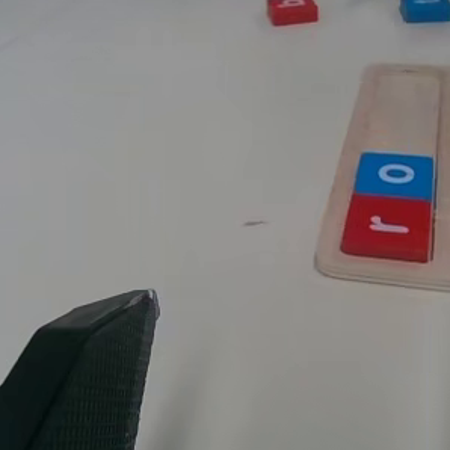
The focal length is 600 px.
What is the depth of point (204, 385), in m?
0.18
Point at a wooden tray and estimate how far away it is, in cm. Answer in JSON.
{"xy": [414, 107], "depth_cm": 29.7}
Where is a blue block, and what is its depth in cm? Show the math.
Position in the image: (387, 174)
Endpoints: (358, 171), (434, 179)
Span in the image = sqrt((434 - 358)^2 + (179 - 171)^2) = 76 px
Physical span: about 3.0 cm
Distance = focal length * physical span / span in the image = 600 * 3.0 / 76 = 23.7 cm
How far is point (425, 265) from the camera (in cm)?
20.9
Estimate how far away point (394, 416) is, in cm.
16.9
